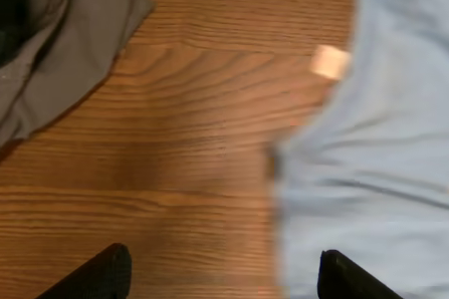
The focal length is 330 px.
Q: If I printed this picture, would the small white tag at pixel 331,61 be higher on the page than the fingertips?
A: Yes
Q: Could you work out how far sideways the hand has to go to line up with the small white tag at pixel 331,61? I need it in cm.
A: 9.3 centimeters to the right
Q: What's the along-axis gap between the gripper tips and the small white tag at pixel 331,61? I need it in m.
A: Approximately 0.221 meters
